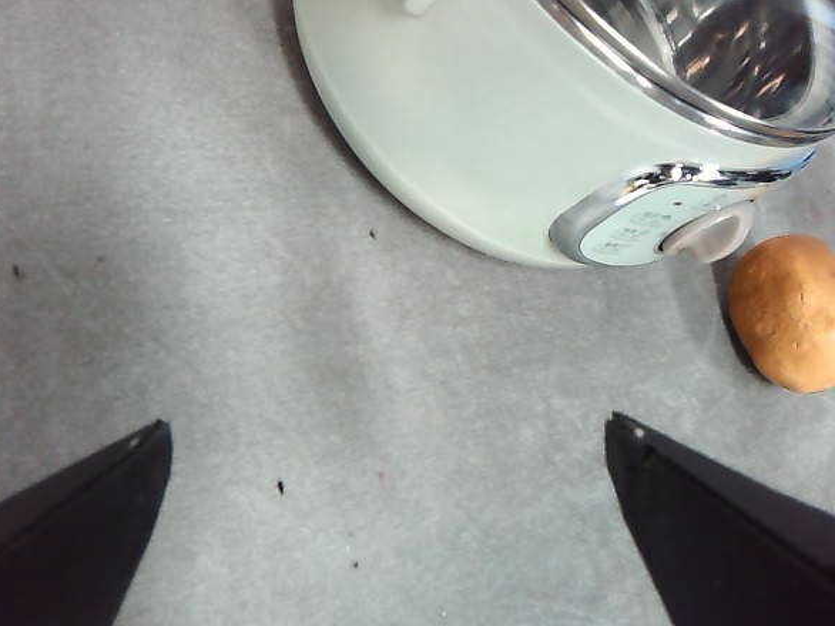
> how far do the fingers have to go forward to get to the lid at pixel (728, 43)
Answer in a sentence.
The along-axis distance from the fingertips to the lid at pixel (728, 43) works out to 24.9 cm.
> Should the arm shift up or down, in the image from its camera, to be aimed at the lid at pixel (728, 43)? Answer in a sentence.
Seen from the hand camera, aiming at the lid at pixel (728, 43) calls for a shift up.
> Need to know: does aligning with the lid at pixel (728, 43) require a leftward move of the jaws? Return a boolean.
false
